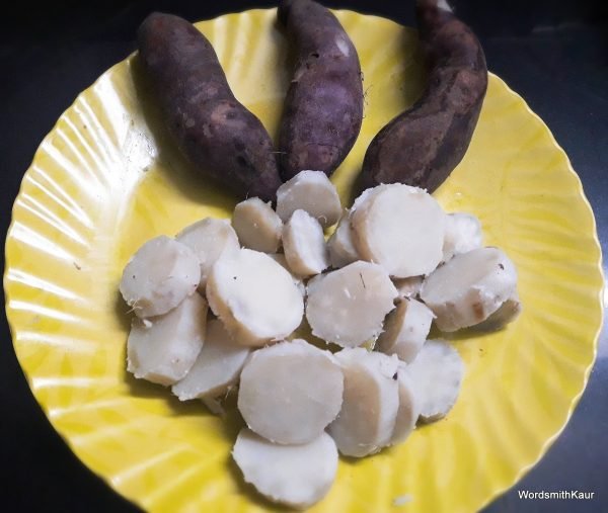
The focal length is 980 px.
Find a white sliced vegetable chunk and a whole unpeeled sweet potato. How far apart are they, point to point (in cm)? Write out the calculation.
White sliced vegetable chunk: at (366, 402), depth ≈ 41.8 cm
Whole unpeeled sweet potato: at (205, 108), depth ≈ 49.5 cm
Offset across the image ≈ 15.7 cm
Depth offset = 49.5 - 41.8 = 7.7 cm
Total distance = sqrt(offset across the image^2 + depth offset^2) = sqrt(15.7^2 + 7.7^2) = 17.5 cm
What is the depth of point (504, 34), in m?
0.651
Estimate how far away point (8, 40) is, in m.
0.622
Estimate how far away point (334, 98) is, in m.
0.504
